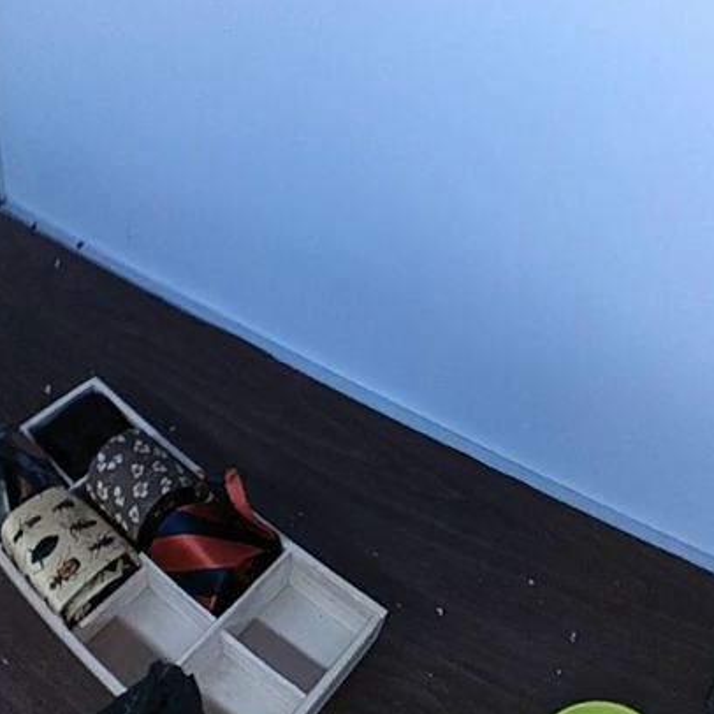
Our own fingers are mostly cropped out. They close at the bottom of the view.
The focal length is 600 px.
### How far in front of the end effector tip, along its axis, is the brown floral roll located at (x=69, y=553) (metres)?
around 0.181 metres

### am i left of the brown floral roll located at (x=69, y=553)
no

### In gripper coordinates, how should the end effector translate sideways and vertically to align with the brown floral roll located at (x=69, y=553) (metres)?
0.235 metres left / 0.133 metres down

